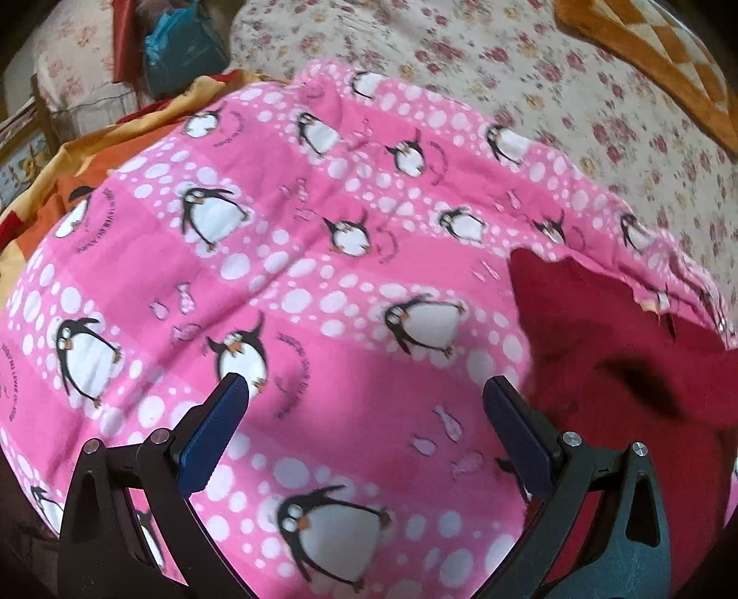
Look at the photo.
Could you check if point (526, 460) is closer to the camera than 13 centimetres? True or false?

True.

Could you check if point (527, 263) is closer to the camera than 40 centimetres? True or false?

True.

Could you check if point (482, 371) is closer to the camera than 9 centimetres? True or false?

False.

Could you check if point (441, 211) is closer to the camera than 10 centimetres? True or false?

False.

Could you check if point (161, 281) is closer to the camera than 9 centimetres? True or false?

False.

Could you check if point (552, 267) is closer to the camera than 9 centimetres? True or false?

False.

